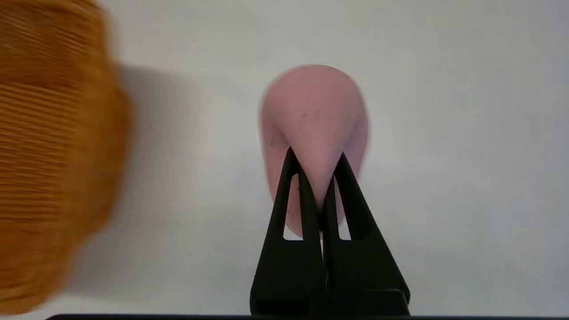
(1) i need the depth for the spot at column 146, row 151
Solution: 10.0in.
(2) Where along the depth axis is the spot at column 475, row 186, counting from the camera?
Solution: Roughly 11.0in.
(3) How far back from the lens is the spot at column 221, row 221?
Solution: About 10.0in.
